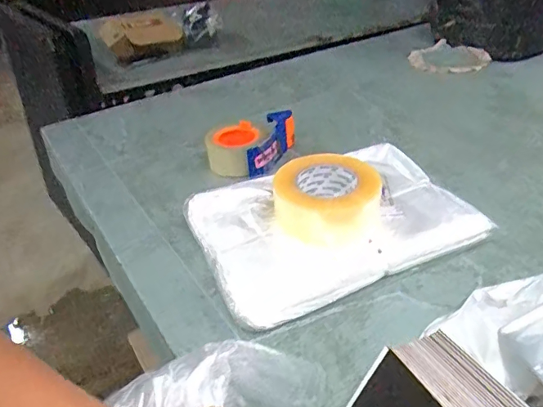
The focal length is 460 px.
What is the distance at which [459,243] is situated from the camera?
58.0cm

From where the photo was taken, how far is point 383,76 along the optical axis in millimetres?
1175

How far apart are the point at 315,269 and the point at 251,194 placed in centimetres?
15.6

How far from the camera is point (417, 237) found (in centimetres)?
57.3

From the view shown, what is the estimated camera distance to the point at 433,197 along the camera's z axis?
635 mm

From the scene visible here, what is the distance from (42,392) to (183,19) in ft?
6.236

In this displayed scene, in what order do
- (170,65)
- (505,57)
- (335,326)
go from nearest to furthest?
(335,326) < (505,57) < (170,65)

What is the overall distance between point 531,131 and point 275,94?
514 millimetres

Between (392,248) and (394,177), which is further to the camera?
(394,177)

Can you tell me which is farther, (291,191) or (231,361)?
(291,191)

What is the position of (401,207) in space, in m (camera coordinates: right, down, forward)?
(0.172, 0.006, 0.617)

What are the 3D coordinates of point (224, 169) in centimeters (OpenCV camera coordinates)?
(-7.8, -5.6, 77.0)

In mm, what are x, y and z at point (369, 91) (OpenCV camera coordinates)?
(221, -254, 1051)

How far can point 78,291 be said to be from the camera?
1.936 m

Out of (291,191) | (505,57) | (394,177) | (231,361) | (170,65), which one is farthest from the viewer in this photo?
(170,65)

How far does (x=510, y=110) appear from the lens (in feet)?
2.998

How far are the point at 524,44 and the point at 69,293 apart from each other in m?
1.843

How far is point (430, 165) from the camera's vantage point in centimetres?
76.4

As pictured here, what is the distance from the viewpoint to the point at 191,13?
6.599ft

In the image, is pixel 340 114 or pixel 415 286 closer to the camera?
pixel 415 286

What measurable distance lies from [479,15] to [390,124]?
0.544 m

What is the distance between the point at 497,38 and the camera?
1.151m

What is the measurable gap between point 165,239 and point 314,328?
0.838 feet
